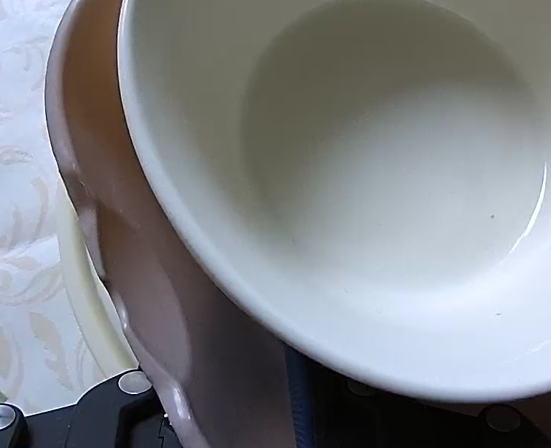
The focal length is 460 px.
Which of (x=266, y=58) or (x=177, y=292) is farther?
(x=266, y=58)

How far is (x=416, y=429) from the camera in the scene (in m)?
0.07

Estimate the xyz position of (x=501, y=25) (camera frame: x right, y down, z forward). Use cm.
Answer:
(6.6, -5.5, 11.1)

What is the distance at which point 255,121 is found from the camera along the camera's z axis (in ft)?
0.36

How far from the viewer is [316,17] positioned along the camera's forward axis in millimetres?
115

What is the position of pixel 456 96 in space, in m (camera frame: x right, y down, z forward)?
(0.050, -0.034, 0.115)

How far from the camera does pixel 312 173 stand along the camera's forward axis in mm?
109

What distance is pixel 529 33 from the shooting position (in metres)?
0.10

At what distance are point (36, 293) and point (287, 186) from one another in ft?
0.35

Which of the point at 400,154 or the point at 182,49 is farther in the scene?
the point at 400,154

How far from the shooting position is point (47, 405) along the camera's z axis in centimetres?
14.7

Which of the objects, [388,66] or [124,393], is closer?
[124,393]

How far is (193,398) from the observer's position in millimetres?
77

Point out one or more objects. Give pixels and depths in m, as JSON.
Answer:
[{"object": "pinkish-brown handled dish", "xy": [171, 321], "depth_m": 0.082}]

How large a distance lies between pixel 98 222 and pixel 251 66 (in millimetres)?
56

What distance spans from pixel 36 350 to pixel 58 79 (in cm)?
11.3

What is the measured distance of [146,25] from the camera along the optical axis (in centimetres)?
6.9

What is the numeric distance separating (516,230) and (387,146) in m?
0.04
